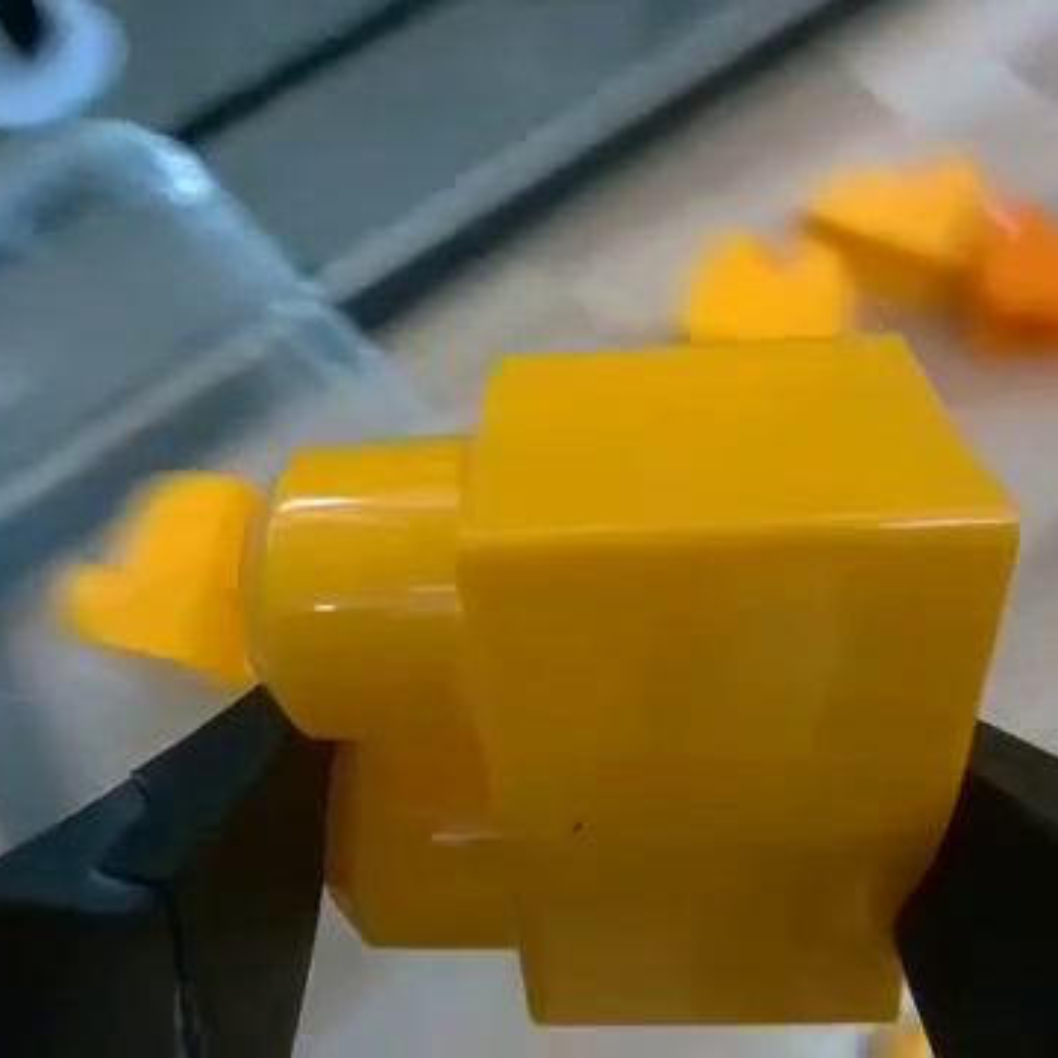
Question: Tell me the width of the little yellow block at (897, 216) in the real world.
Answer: 60 millimetres

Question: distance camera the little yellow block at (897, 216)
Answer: 369 millimetres

